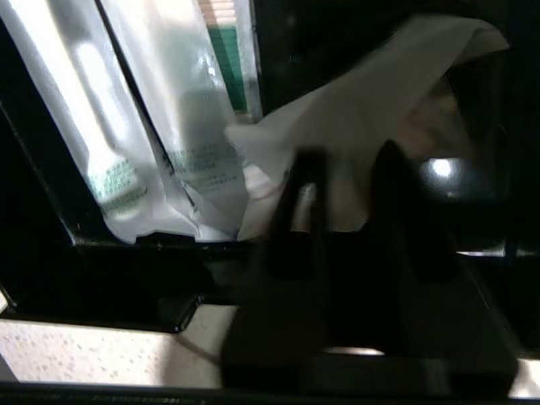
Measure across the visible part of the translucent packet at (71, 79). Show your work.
Actual size ≈ 2.7 cm
Endpoints: (41, 95), (115, 57)
Size in the image = √((115 − 41)² + (95 − 57)²) = 83 px
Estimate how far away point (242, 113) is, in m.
0.152
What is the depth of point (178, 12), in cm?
13.5
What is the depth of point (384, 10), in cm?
13.5
